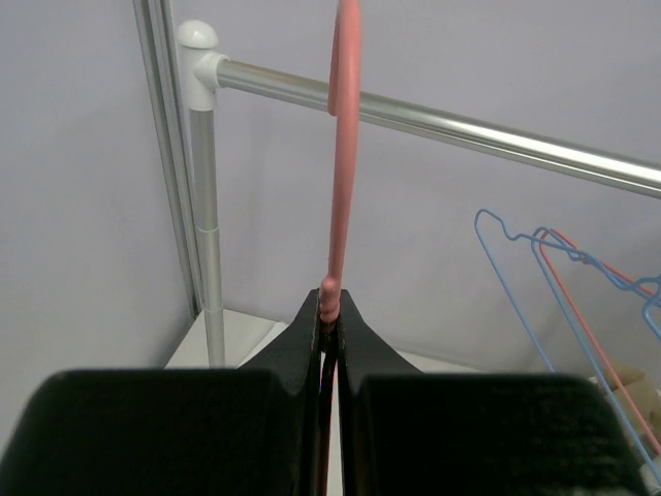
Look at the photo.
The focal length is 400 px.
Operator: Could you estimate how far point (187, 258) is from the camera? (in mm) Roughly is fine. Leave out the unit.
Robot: 748
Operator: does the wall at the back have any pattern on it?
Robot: no, it looks plain and smooth with no pattern.
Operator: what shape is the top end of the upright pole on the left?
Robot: it's capped with a smooth, rounded white dome.
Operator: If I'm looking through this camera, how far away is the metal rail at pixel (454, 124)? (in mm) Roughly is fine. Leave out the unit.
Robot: 266
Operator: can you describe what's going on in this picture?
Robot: a dark two-fingered gripper is at the bottom of the view, with a pink hanger right at its tips. behind it is a metal clothes rack with white fittings, and blue and red hangers are off to the right. the walls around it are a plain greyish white.
